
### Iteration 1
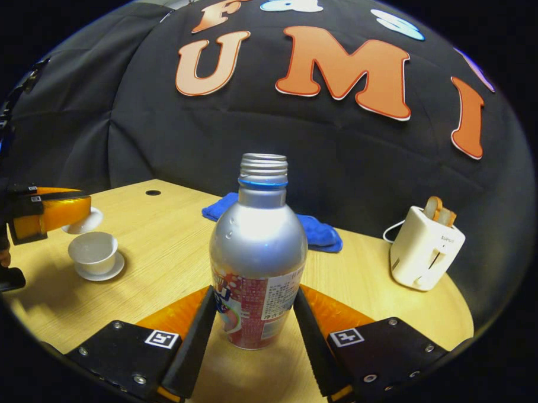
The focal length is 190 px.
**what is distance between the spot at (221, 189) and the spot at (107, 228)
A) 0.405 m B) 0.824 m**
A

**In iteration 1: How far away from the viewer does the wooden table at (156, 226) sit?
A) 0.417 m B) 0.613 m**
A

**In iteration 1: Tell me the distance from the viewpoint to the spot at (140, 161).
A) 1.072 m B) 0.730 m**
B


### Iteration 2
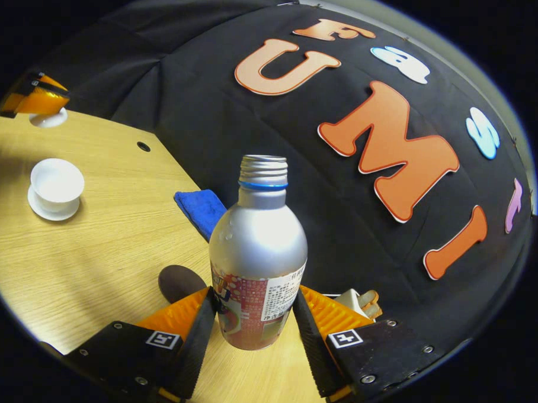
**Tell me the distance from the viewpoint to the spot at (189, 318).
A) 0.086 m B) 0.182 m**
A

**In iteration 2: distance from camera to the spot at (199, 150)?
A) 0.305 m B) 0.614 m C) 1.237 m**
B

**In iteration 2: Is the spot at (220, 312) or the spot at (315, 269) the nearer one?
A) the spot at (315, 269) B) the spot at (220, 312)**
B

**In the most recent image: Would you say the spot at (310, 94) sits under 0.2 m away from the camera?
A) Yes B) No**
B

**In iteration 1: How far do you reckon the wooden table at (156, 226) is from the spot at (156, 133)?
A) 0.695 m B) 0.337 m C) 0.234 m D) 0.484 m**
D

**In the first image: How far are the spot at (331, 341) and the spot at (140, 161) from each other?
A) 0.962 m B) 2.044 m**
A

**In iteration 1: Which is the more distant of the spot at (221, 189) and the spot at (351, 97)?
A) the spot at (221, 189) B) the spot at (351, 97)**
A

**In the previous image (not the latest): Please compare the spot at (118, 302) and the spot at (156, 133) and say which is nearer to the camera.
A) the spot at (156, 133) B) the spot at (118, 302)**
B

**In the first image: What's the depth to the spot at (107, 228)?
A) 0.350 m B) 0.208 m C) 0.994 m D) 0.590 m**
A

